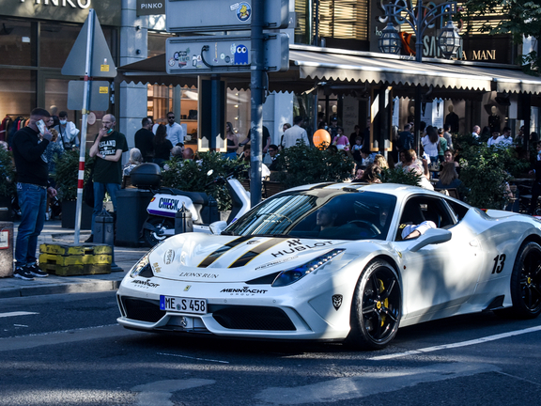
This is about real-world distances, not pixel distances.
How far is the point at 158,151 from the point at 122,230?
18.3ft

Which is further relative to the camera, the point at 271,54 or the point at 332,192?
the point at 271,54

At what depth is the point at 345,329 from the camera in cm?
629

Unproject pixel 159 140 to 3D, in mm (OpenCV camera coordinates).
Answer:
(-2389, -1341, 19539)

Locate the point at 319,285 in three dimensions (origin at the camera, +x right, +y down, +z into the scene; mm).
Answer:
(335, 558, 6169)

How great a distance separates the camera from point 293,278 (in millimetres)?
6206

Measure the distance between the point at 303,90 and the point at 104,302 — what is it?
12286mm

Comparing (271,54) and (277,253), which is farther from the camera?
(271,54)

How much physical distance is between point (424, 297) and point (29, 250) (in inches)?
212

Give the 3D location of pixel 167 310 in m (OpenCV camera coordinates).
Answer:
(-0.72, 0.75, 6.34)

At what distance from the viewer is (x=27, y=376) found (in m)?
5.75

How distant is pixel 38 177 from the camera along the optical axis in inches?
414

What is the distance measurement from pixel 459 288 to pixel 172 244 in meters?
2.39

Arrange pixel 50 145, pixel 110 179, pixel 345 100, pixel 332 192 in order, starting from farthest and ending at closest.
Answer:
1. pixel 345 100
2. pixel 50 145
3. pixel 110 179
4. pixel 332 192

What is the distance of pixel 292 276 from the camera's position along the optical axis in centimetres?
622

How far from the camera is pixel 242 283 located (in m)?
6.21

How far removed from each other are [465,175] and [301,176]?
4.55 meters

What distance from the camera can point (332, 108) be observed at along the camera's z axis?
33761 millimetres

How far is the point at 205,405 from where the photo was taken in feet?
16.5

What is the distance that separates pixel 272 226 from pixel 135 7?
18049 millimetres

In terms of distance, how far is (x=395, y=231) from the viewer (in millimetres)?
7062

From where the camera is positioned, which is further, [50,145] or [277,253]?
[50,145]

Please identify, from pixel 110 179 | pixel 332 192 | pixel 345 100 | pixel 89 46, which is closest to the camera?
pixel 332 192
